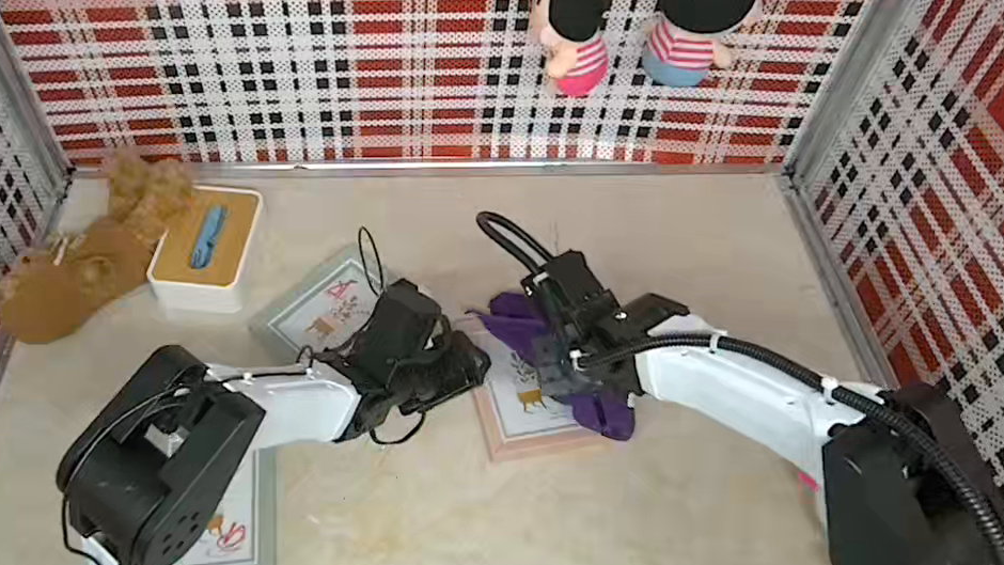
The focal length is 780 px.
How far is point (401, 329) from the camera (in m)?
0.759
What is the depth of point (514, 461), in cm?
91.4
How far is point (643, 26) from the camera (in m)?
1.087
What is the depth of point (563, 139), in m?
1.273
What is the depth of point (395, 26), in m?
1.094
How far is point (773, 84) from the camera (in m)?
1.168
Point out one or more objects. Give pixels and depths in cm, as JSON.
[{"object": "blue object on box", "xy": [216, 216], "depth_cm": 112.5}, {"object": "brown plush toy", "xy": [55, 286], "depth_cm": 99.0}, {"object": "white box wooden lid", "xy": [172, 280], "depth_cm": 105.3}]
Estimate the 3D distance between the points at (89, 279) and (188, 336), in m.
0.151
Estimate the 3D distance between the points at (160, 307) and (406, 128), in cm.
47.2
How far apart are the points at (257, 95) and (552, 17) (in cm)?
46.8
